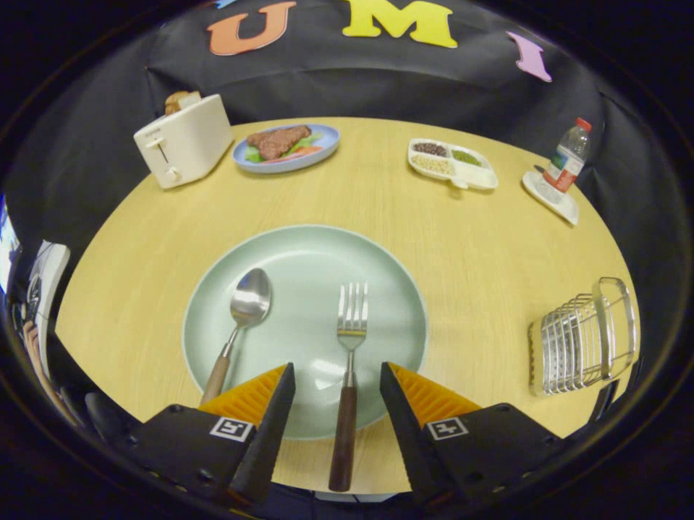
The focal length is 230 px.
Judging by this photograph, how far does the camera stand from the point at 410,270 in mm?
234

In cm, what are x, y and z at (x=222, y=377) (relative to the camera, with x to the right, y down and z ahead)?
(-9.4, 10.2, 13.6)

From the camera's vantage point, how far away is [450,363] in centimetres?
17.1

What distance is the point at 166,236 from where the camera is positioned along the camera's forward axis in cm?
26.0

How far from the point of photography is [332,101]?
1.917 feet

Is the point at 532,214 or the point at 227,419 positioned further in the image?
the point at 532,214

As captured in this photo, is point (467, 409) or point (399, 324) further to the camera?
point (399, 324)

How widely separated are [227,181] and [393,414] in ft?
1.394

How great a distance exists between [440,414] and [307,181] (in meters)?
0.355

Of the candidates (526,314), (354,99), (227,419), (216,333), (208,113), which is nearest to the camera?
(227,419)

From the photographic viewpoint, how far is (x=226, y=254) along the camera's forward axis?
7.90 inches

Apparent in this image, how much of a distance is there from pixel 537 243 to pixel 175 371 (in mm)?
483

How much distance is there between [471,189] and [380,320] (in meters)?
0.295

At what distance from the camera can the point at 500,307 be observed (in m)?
0.203

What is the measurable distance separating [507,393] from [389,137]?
1.841ft

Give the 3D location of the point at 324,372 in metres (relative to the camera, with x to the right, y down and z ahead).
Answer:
(-0.018, 0.101, 0.164)

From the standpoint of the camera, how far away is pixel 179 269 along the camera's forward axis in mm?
224

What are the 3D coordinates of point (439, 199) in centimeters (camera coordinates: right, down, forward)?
(13.5, -10.2, 31.2)

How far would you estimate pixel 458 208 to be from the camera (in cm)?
30.0

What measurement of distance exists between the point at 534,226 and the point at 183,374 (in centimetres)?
50.9

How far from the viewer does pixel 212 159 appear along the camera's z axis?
0.340 metres

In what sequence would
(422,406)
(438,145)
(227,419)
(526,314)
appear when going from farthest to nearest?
(438,145) > (526,314) > (422,406) > (227,419)
